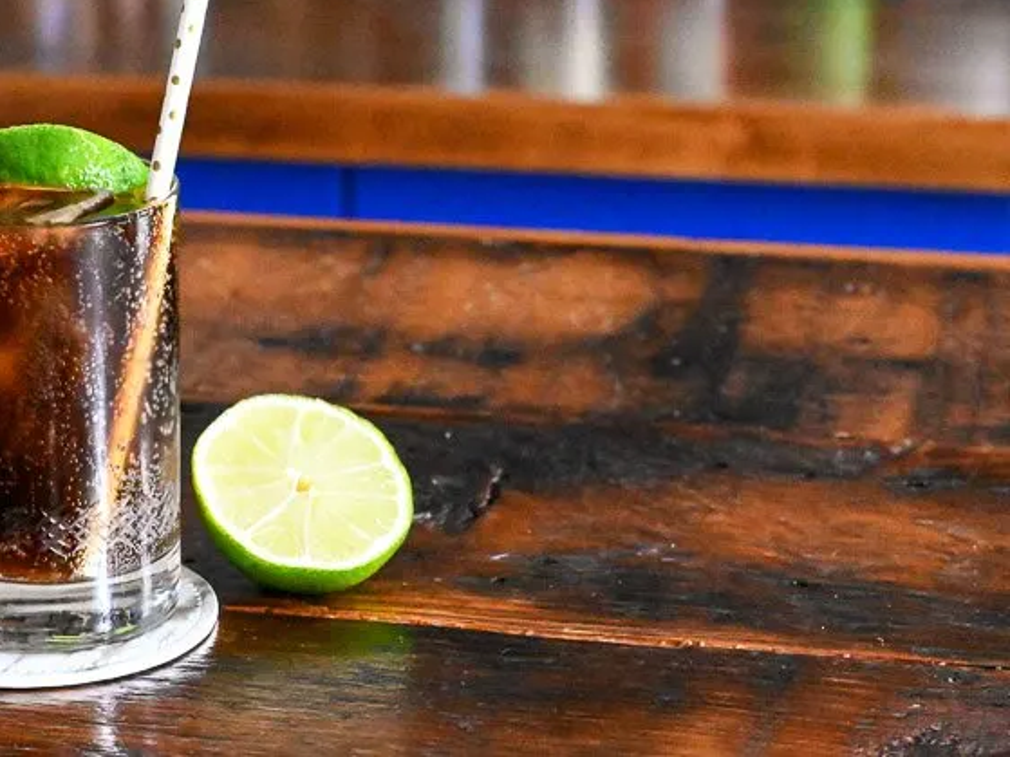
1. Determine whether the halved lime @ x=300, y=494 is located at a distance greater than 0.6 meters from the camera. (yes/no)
yes
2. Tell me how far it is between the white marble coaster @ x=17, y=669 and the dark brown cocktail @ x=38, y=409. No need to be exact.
Straight line: 0.07 meters.
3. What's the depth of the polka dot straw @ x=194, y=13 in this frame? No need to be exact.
0.94 meters from the camera.
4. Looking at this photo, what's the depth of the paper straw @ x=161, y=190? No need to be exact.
0.95 meters from the camera.
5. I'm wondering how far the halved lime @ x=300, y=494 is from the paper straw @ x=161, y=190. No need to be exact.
Close to 0.10 meters.
